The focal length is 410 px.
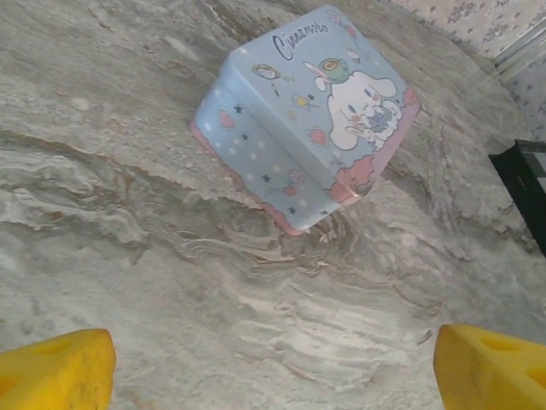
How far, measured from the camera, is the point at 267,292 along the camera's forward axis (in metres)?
0.283

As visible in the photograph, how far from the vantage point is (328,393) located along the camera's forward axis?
274 mm

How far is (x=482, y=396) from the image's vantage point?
0.244ft

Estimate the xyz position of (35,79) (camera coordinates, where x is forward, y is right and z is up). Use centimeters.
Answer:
(26.0, -15.5, 8.2)

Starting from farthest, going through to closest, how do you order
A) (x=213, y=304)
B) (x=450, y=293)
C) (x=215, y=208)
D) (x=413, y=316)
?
(x=450, y=293), (x=413, y=316), (x=215, y=208), (x=213, y=304)

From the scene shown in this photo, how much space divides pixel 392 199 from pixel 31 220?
31.8cm

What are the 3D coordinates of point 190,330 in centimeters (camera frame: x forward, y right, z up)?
(24.3, -4.9, -7.4)

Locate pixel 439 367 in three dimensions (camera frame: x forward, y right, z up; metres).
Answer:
(0.092, 0.037, -0.037)

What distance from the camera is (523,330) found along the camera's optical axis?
1.419 ft

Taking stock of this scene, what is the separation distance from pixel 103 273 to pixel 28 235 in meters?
0.044

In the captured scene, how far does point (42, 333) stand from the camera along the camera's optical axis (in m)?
0.201

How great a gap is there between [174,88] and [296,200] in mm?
134

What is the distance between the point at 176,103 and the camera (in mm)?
316

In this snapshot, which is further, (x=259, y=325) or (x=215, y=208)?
(x=215, y=208)

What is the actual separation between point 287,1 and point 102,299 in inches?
16.04

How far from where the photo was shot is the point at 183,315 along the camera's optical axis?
24.4 cm

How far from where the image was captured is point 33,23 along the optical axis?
0.913 ft

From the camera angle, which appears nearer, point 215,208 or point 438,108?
point 215,208

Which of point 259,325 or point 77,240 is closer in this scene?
point 77,240

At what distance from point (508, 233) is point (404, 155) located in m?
0.180

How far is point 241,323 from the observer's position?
0.263 metres

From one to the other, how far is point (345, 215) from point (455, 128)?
304mm

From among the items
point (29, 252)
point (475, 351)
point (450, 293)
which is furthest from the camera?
point (450, 293)
